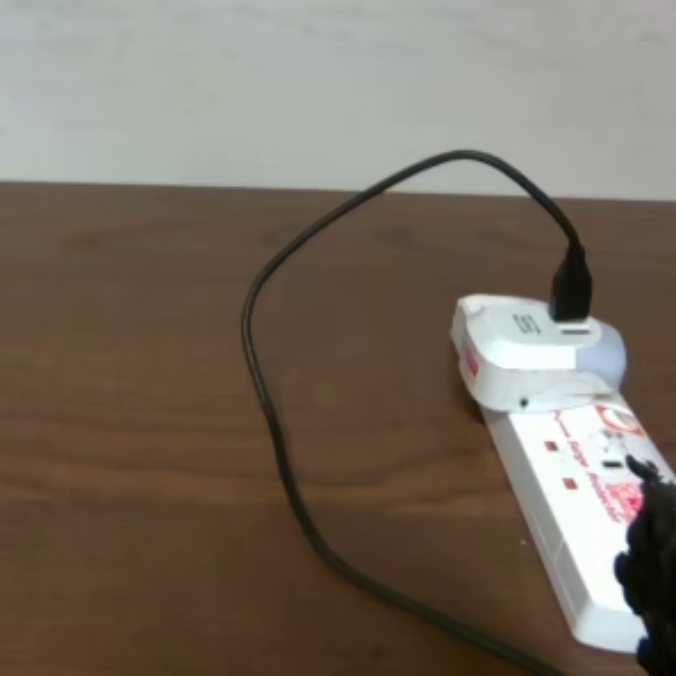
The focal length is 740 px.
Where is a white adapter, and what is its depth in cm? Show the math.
Position in the image: (542, 369)
Endpoints: (515, 489), (645, 433)
Size in the image = √((645 - 515)² + (489 - 433)²) = 142 px
True size ≈ 6.1 cm
Depth = focal length × true size / size in the image = 740 × 6.1 / 142 = 31.8 cm
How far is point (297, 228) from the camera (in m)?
0.542
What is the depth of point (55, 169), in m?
0.598
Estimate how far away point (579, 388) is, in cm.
33.2
